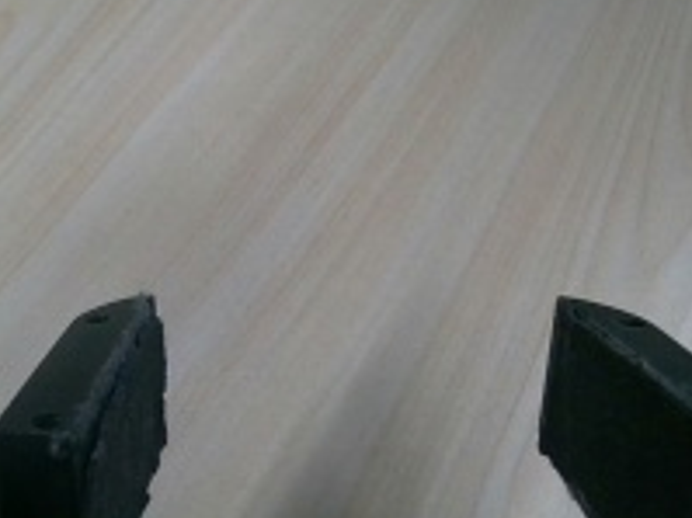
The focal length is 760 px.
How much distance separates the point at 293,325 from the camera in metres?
0.16

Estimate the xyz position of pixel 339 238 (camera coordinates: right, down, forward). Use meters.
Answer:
(-0.002, -0.004, 0.171)

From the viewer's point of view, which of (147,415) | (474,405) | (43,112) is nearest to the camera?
(147,415)

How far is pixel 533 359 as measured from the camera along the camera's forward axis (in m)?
0.16

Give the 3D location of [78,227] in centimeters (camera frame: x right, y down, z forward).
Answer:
(-5.9, -0.7, 16.3)

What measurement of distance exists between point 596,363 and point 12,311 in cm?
11.6

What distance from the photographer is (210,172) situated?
175 mm

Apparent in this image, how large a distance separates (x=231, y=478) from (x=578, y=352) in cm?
7.6

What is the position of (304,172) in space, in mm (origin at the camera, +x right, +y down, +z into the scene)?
(-10, -20, 178)

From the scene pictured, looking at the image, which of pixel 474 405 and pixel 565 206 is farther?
pixel 565 206

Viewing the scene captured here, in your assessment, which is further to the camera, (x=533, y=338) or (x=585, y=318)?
(x=533, y=338)

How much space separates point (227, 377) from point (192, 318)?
15 mm

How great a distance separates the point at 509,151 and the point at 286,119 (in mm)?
55

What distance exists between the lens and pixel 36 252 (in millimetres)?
159

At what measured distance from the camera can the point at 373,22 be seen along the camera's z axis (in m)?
0.20

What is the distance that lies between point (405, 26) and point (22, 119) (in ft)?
0.33

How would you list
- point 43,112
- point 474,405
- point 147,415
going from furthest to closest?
1. point 43,112
2. point 474,405
3. point 147,415

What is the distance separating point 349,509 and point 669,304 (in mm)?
87

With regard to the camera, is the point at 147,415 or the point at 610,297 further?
the point at 610,297

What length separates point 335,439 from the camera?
0.486 ft

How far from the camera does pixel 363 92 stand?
193 millimetres

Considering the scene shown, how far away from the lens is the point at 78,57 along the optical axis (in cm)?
18.6

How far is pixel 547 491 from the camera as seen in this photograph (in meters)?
0.15
